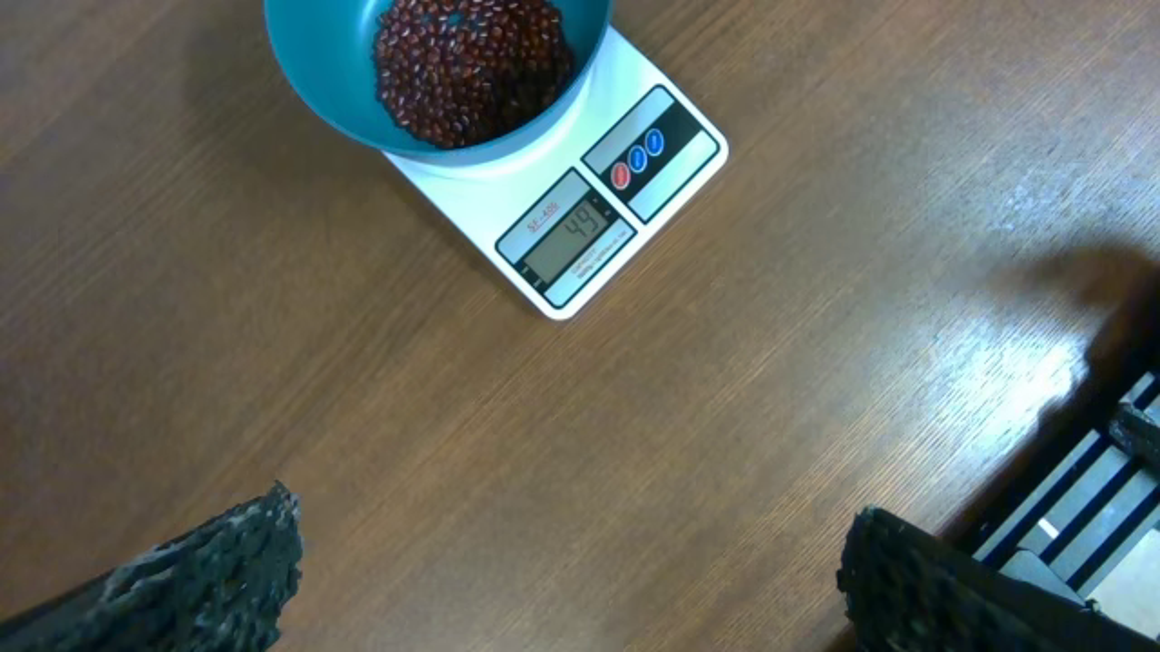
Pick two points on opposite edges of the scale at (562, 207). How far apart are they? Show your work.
True size: about 15.2 cm
Opposite edges: (473, 242), (653, 65)
Apparent size = sqrt((653 - 473)^2 + (242 - 65)^2) = 252 px
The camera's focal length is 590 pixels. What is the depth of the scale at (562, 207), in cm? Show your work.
Distance from the camera = focal length * true size / apparent size = 590 * 15.2 / 252 = 35.6 cm
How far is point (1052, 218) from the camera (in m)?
0.365
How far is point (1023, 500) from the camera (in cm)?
33.6
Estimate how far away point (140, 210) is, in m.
0.379
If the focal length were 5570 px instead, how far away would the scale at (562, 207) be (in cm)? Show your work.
Distance from the camera = focal length * true size / apparent size = 5570 * 15.2 / 252 = 336.0 cm
